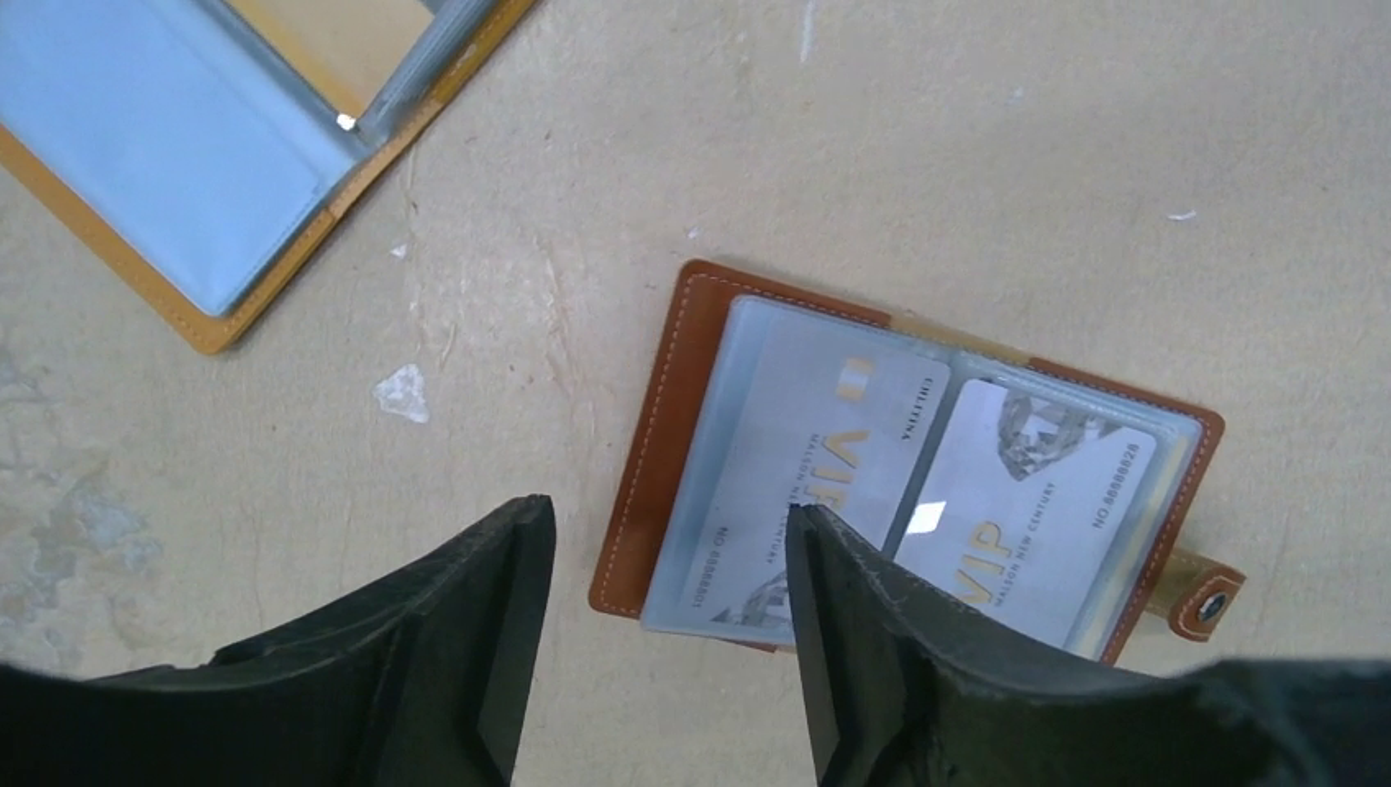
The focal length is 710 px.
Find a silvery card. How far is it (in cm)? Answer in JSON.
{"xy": [1035, 474], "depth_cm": 19.1}
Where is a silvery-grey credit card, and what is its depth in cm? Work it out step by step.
Pixel: (824, 394)
Endpoints: (751, 641), (846, 321)
Apparent size = sqrt((846 - 751)^2 + (641 - 321)^2) = 334 px
Actual size ≈ 9.4 cm
Distance = focal length * actual size / apparent size = 710 * 9.4 / 334 = 20.0 cm
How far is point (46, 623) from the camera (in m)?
0.236
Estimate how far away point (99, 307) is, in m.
0.212
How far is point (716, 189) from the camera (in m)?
0.195
